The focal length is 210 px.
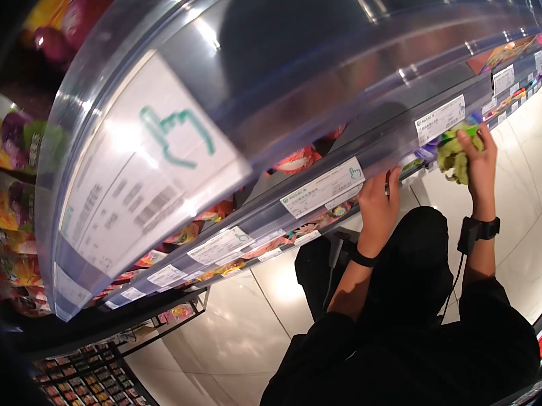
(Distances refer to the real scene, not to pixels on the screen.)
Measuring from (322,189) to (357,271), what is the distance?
0.232 metres

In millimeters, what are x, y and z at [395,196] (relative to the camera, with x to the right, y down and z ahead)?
(211, -10, 309)

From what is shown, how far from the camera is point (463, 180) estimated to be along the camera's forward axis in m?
0.235

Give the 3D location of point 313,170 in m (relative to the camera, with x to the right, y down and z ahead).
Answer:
(0.045, -0.035, 0.219)

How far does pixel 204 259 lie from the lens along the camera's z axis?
295 millimetres

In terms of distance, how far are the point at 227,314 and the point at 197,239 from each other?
93.7 cm

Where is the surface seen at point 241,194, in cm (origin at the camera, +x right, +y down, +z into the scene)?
(-3.5, -1.1, 25.0)

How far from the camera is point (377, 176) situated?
0.295 m

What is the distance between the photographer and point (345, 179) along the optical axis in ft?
0.739

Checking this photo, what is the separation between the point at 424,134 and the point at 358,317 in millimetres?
390

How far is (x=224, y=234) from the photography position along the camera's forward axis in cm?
26.3

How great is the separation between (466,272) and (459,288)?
2.29 inches

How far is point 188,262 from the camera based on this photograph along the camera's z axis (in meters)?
0.300

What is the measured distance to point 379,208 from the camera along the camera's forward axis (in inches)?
11.92

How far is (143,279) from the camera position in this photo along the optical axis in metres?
0.333

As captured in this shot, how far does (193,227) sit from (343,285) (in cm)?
31.7

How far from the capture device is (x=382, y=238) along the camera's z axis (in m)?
0.328
